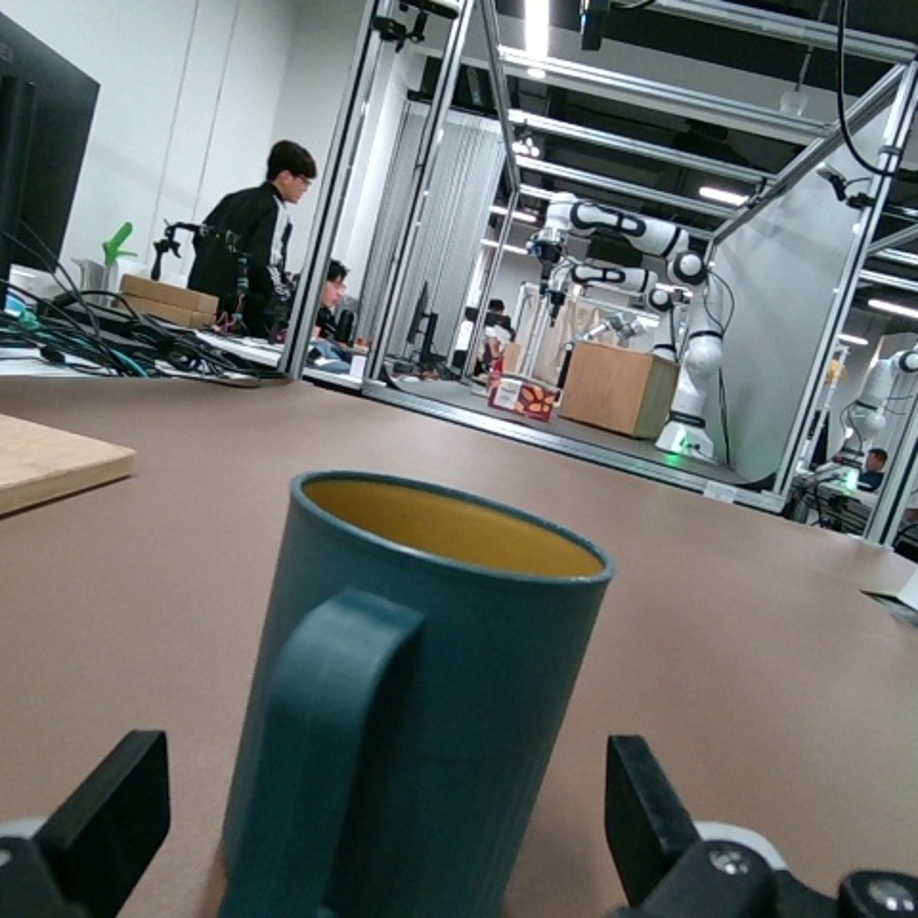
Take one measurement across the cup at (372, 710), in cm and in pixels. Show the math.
True size ~ 6.8 cm
Opposite edges: (253, 686), (551, 746)
Size in the image = sqrt((551 - 253)**2 + (746 - 686)**2) = 304 px
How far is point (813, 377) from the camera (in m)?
2.03
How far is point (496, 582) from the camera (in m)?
0.14
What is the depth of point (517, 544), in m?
0.20
